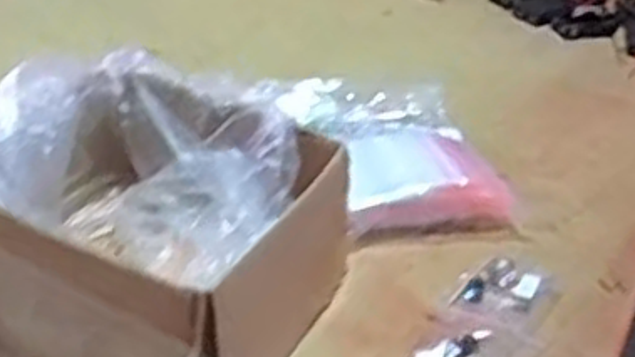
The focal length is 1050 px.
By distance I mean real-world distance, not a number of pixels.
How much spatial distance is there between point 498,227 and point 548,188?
0.086 metres

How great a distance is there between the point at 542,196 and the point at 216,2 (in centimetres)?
42.2

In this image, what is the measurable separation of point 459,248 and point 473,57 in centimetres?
30.0

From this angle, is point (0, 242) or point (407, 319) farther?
point (407, 319)

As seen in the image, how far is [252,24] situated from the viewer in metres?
0.987

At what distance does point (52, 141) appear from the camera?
583 mm

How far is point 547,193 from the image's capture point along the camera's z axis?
75.8cm

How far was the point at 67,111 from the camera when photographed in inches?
23.40

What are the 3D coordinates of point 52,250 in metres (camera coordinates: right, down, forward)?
(-0.127, 0.034, 0.498)

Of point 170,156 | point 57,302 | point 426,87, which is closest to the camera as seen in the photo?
point 57,302

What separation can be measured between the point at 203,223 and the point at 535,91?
39.6cm

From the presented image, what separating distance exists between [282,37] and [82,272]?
19.93 inches

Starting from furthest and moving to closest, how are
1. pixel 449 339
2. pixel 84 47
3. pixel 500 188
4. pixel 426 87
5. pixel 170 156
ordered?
pixel 84 47 > pixel 426 87 > pixel 500 188 > pixel 170 156 > pixel 449 339

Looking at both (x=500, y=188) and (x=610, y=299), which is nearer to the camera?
(x=610, y=299)

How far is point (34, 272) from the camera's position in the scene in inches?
19.92

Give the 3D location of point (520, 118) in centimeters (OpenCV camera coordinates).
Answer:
(16.6, -4.9, 85.7)

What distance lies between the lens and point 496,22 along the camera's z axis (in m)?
1.027

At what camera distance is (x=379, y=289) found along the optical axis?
25.45 inches

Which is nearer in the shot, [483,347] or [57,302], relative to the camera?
[57,302]

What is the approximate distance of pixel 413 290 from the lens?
64.2 cm

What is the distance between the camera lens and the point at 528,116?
86.2 cm

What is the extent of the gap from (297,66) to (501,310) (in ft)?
1.207

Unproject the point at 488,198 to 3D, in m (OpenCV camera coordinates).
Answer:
(0.115, 0.014, 0.703)
